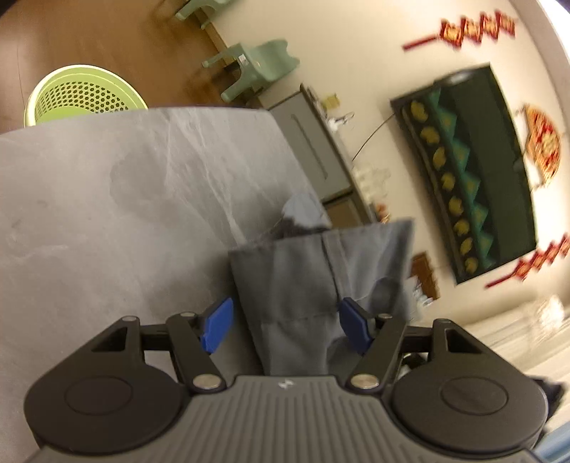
### Let me check the distance from the surface at (432, 259) to the surface at (417, 48).
[A] 1.5 metres
[B] 12.4 metres
[C] 6.1 metres
[D] 3.0 metres
[A]

### Find which of the surface at (330, 186) and the surface at (432, 259) lies farther from the camera.
[A] the surface at (330, 186)
[B] the surface at (432, 259)
[B]

### For this image, determine the depth of the surface at (372, 138).
[A] 1.6 metres
[B] 3.2 metres
[A]

